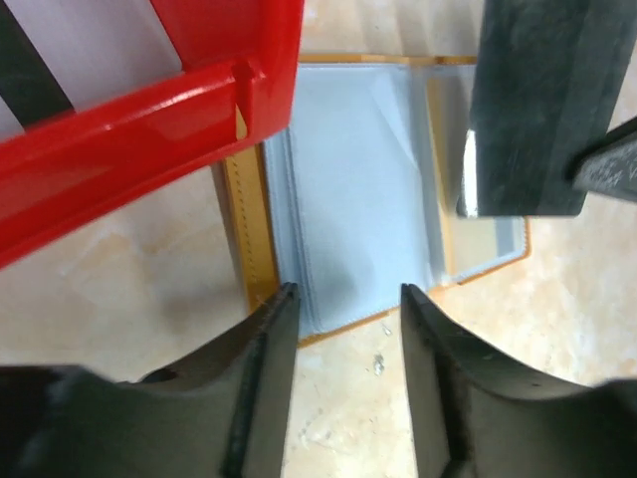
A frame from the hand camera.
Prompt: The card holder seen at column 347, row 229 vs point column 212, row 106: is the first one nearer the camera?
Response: No

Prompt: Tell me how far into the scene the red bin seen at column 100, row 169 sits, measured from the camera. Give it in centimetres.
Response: 9 cm

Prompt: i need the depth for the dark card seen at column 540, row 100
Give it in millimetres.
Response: 152 mm

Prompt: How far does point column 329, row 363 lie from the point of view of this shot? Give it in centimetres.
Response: 17 cm

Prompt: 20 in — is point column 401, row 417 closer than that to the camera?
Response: Yes

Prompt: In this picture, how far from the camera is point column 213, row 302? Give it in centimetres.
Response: 15 cm

